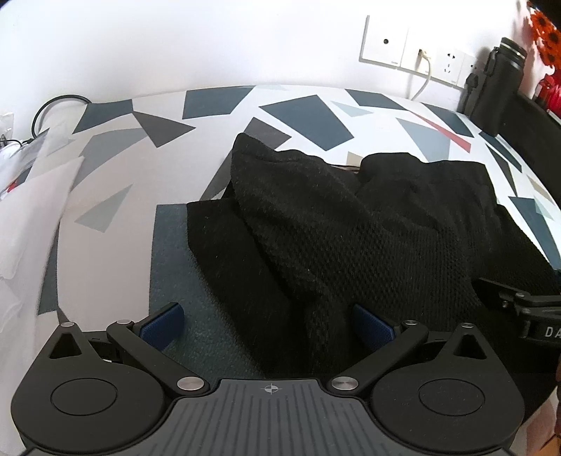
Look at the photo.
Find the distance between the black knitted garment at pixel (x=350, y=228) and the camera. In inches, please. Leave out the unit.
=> 6.2
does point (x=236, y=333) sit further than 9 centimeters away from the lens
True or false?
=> true
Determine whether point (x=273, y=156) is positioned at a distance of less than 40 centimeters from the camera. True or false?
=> true
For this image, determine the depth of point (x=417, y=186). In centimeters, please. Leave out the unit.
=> 20.4
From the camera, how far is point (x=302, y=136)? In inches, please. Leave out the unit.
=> 11.1
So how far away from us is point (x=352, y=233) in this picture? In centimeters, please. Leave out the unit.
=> 15.5
